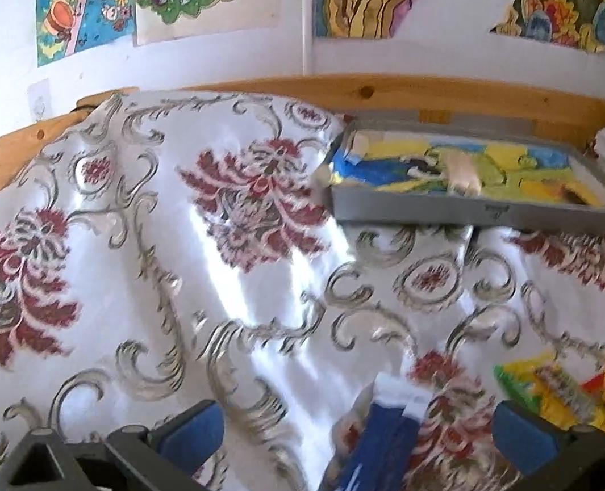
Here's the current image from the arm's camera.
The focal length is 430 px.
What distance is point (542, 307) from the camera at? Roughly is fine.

Roughly 0.32 meters from the viewpoint.

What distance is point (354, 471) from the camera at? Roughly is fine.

Roughly 0.21 meters from the viewpoint.

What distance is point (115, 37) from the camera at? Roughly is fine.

Roughly 0.65 meters from the viewpoint.

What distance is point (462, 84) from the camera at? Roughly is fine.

Roughly 0.57 meters from the viewpoint.

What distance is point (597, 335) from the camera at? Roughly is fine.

Roughly 0.30 meters from the viewpoint.

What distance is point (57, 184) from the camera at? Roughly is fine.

Roughly 0.37 meters from the viewpoint.

